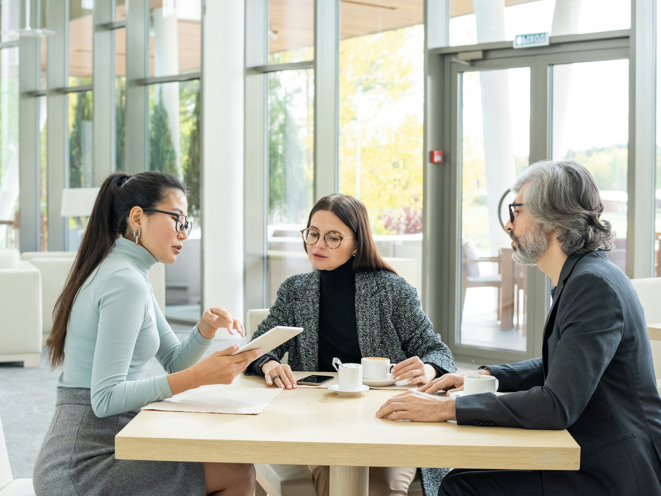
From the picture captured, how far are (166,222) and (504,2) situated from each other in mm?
4387

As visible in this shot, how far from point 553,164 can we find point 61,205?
7.33m

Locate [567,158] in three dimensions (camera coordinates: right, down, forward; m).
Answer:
(1.75, -0.66, 5.25)

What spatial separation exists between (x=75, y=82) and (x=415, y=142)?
5.54 metres

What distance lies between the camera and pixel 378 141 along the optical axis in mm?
6267

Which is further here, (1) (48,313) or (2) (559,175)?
(1) (48,313)

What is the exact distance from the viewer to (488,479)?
1.74 meters

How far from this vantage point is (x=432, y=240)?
5.84 metres

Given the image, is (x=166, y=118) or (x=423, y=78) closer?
(x=423, y=78)

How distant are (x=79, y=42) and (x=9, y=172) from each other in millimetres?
2641

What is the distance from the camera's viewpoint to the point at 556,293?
1.81 metres

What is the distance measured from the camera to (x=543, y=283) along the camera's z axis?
5.40 metres

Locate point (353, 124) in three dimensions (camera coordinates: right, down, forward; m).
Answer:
(0.21, -1.13, 6.42)

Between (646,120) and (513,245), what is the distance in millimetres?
3571

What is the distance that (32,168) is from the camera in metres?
10.2

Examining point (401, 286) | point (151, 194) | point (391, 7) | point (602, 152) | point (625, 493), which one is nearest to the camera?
point (625, 493)

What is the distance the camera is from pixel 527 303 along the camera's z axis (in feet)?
18.1

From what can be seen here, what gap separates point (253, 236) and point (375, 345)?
15.7 ft

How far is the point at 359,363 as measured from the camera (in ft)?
7.89

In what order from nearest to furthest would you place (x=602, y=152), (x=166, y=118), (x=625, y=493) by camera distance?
1. (x=625, y=493)
2. (x=602, y=152)
3. (x=166, y=118)

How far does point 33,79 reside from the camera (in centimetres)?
1010

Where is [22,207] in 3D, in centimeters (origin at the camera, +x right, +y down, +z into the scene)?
(-447, -59, 1019)

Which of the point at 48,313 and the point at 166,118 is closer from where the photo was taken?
the point at 48,313
